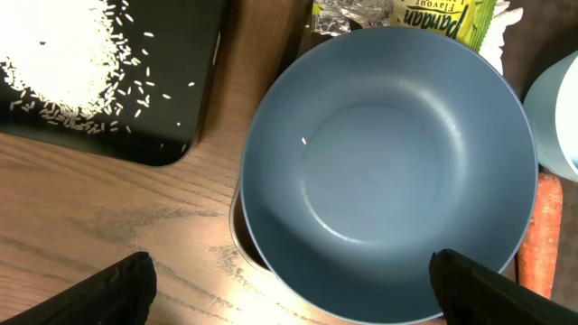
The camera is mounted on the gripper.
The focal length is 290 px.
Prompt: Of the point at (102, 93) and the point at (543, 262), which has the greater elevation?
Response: The point at (543, 262) is higher.

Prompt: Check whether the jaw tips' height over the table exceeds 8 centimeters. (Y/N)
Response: Y

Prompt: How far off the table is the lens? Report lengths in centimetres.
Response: The camera is at 24.1 centimeters.

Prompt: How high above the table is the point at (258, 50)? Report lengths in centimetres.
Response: Its height is 0.0 centimeters.

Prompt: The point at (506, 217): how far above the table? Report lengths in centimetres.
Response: Its height is 4.1 centimeters.

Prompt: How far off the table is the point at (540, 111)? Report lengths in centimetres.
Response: Its height is 2.8 centimeters.

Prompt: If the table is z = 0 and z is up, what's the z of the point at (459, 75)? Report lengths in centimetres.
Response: It's 3.3 centimeters up.

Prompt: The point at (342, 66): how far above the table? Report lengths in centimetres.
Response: Its height is 2.2 centimeters.

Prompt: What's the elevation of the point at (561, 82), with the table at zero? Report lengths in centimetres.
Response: Its height is 4.1 centimeters.

